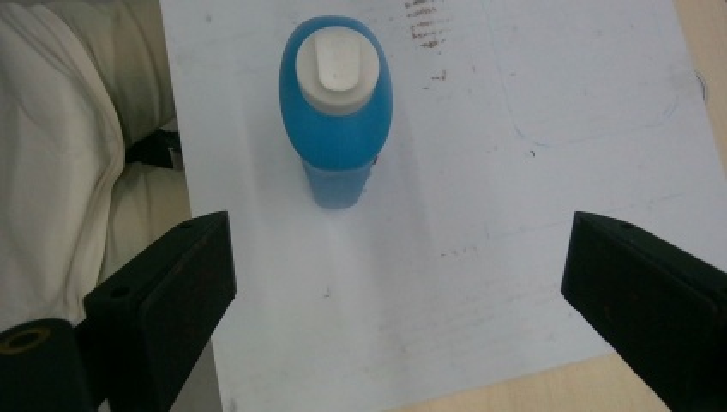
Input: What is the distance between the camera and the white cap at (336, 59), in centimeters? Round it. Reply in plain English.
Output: The z-distance from the camera to the white cap at (336, 59) is 14 centimeters.
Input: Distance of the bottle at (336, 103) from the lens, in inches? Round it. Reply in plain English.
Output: The distance between the lens and the bottle at (336, 103) is 6 inches.
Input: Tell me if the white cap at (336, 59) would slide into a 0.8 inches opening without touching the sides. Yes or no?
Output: no
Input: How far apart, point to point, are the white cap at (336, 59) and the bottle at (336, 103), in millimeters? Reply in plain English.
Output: The white cap at (336, 59) and the bottle at (336, 103) sit about 16 millimeters from each other.
